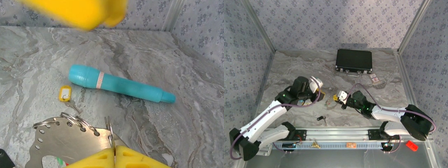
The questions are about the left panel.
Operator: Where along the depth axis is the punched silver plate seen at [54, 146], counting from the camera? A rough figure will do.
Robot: 4 inches.
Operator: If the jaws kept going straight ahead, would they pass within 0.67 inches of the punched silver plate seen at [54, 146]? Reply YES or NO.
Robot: NO.
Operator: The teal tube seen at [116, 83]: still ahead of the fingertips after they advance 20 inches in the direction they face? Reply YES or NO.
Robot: NO.
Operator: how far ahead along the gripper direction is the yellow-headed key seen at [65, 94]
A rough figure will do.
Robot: 9 inches.
